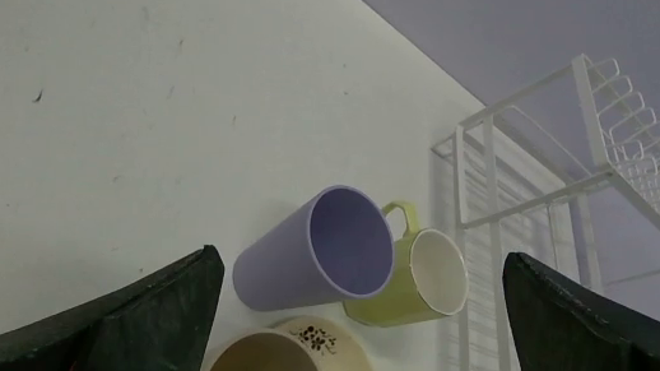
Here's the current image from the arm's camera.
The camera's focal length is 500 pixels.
Operator: Can you tell me if the lavender tumbler is too wide for a gripper that opens to 140 millimeters?
(A) Yes
(B) No
Robot: B
Operator: which way does the lavender tumbler need to move to get to the mug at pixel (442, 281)? left or right?
(A) right
(B) left
Robot: A
